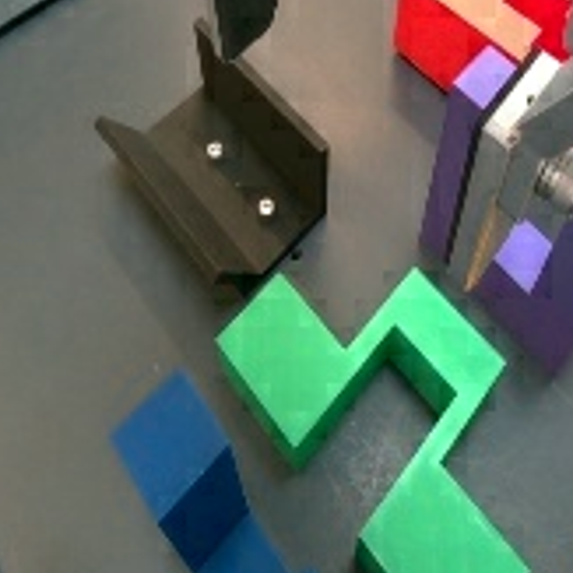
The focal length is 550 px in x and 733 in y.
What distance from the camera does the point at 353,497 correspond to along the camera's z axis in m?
0.281

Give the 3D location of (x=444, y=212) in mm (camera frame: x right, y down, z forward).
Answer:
(91, -32, 308)

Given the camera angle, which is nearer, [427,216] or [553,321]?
[553,321]

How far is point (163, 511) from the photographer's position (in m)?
0.183

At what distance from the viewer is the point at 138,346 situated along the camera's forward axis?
320 millimetres

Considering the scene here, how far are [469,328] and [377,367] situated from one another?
51 millimetres

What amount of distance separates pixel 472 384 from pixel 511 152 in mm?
180

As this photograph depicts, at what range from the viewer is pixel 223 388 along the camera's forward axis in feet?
1.009

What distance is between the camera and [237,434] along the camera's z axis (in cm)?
29.7

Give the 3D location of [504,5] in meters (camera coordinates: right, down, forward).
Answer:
(0.144, -0.139, 0.346)

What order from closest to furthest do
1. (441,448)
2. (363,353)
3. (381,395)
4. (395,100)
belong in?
(441,448) < (363,353) < (381,395) < (395,100)

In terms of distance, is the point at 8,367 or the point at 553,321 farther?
the point at 8,367

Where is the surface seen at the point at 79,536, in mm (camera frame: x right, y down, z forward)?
(-102, 92, 281)

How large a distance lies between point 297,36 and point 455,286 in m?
0.197

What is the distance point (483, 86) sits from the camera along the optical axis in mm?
254

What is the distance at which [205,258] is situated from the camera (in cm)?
29.7

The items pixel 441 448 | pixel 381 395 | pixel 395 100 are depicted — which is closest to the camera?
pixel 441 448

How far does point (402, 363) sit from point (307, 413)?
0.064 meters

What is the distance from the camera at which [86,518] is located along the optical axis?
0.284m

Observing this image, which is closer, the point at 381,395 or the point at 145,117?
the point at 381,395

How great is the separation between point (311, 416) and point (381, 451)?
0.047 m

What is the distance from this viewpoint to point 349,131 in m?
0.379

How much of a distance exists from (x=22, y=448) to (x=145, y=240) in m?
0.111
